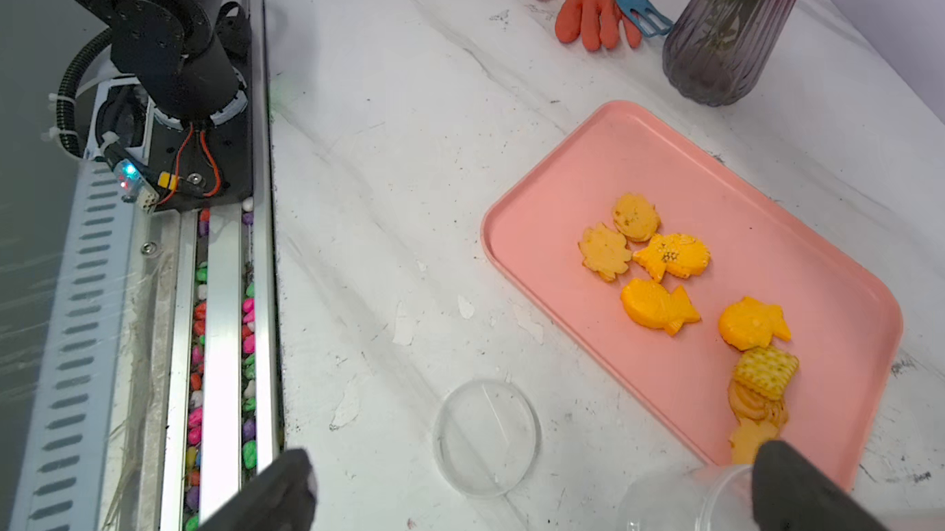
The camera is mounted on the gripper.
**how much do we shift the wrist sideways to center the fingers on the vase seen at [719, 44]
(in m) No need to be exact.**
0.18 meters to the right

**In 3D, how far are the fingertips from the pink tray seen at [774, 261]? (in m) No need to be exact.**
around 0.37 meters

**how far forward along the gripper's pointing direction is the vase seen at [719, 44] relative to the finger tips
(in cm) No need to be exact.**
around 39 centimeters

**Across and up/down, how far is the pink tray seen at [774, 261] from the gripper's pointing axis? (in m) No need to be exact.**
0.21 meters to the right, 0.13 meters down

